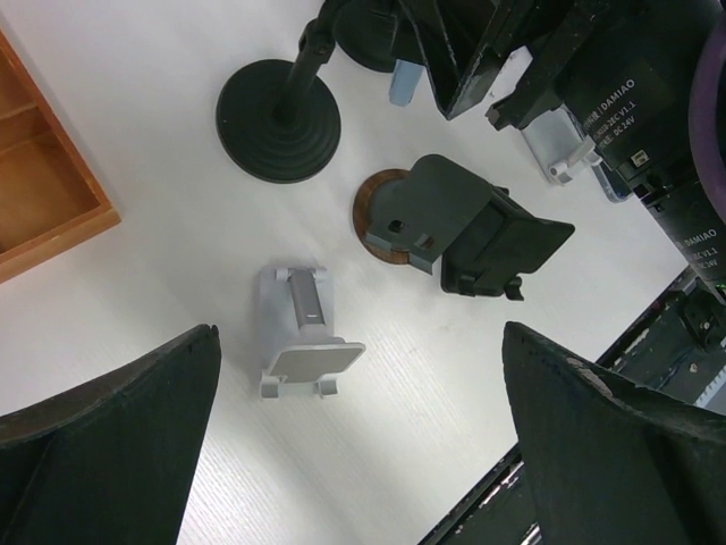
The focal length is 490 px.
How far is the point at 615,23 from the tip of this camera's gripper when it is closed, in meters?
0.136

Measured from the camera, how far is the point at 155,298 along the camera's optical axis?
399 millimetres

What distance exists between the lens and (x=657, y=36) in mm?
159

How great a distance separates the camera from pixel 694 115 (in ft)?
0.498

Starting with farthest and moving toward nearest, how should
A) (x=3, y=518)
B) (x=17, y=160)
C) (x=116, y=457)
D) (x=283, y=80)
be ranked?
1. (x=283, y=80)
2. (x=17, y=160)
3. (x=116, y=457)
4. (x=3, y=518)

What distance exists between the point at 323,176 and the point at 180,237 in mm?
139

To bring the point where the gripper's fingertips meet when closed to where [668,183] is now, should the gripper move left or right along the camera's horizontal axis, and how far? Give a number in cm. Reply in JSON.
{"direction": "right", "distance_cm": 10.9}

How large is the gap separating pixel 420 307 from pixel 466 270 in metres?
0.060

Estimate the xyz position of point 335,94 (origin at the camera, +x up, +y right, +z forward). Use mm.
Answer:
(170, -27, 469)

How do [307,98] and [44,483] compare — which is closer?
[44,483]

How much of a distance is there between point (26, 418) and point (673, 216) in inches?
7.79

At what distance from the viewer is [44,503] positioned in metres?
0.068

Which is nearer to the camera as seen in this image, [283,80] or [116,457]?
[116,457]

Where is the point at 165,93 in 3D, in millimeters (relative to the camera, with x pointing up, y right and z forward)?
(152, -169, 417)

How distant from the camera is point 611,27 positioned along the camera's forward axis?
166mm

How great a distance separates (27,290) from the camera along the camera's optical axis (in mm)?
369

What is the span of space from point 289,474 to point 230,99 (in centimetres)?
32.6

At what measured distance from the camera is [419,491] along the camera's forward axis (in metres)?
0.458

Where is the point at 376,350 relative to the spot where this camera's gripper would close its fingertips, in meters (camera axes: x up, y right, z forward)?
(-0.054, 0.013, 0.309)

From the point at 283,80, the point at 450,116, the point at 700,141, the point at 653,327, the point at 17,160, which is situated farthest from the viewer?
the point at 653,327

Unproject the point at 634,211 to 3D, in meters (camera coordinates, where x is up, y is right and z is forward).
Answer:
(0.073, 0.326, 0.584)

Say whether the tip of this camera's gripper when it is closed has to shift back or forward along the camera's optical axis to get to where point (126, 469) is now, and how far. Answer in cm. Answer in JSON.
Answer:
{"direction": "back", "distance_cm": 5.8}

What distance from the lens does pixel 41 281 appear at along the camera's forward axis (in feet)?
1.222

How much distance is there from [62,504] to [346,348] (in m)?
0.279

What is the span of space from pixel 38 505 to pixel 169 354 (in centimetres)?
4.9

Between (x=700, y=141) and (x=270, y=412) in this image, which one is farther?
(x=270, y=412)

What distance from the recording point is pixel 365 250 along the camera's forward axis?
1.523 feet
